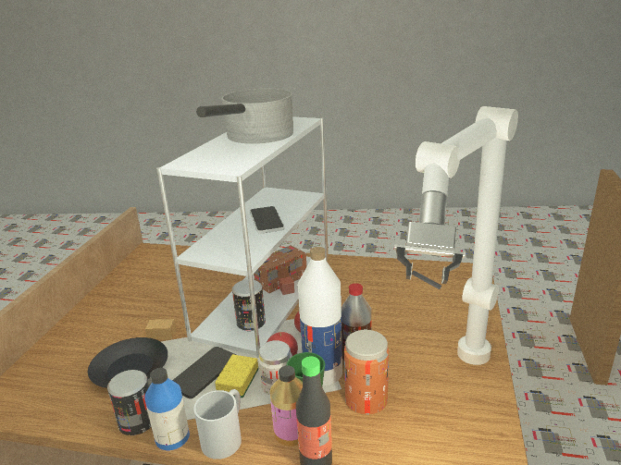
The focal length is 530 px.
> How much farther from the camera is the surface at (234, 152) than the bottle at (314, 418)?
I'd say 1.0 feet.
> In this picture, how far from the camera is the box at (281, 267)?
The depth is 4.8 feet.
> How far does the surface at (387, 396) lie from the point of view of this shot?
The depth is 3.6 feet.
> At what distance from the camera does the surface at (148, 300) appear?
It's about 4.9 feet away.
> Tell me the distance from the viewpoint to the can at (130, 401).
3.3 feet or so.
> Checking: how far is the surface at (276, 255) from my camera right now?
Depth: 4.9 feet.
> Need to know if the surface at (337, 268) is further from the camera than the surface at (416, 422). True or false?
true
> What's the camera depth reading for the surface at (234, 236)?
4.3 feet, roughly.
